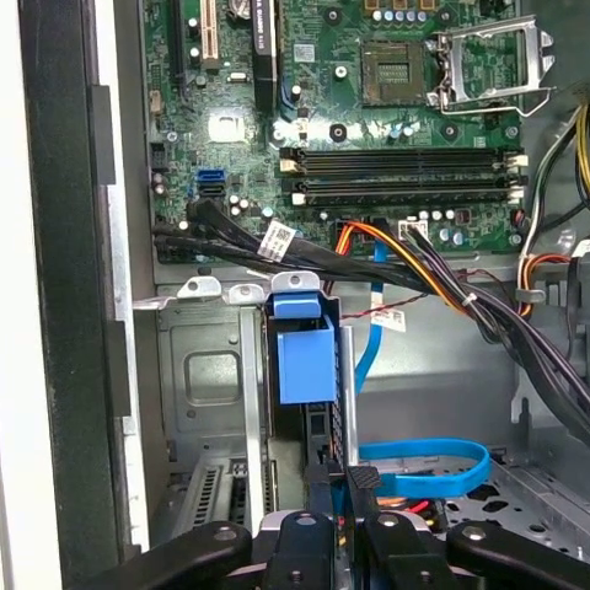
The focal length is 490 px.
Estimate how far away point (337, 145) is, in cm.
31.7
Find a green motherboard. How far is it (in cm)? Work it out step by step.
Location: (357, 68)
Edges: (149, 126), (519, 126)
Apparent span = 519 - 149 = 370 px
Physical span ≈ 24.4 cm
Depth = focal length · physical span / apparent span = 490 · 24.4 / 370 = 32.3 cm
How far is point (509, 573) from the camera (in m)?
0.097
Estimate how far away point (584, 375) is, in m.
0.281
